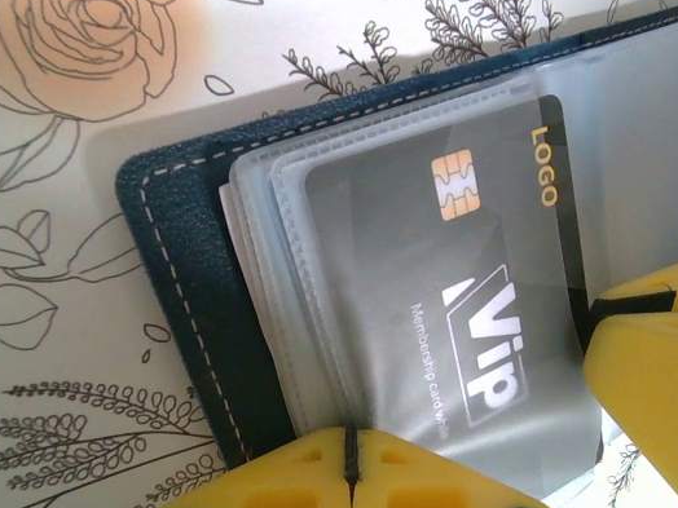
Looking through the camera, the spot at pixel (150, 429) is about eight centimetres away.
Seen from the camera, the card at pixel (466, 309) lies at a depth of nine centimetres.
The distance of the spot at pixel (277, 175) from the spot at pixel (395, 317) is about three centimetres.
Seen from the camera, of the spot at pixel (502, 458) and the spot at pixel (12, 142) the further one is the spot at pixel (502, 458).
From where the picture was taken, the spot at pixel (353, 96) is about nine centimetres away.
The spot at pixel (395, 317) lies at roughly nine centimetres from the camera.
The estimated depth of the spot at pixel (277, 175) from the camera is eight centimetres.
